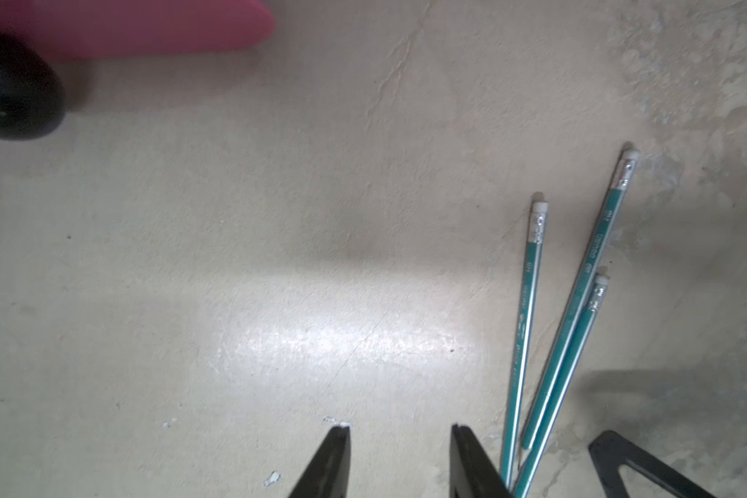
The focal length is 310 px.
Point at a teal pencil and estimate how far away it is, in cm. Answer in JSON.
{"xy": [626, 165], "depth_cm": 15.3}
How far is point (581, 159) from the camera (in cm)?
15.1
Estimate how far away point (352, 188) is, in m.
0.14
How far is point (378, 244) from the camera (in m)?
0.15
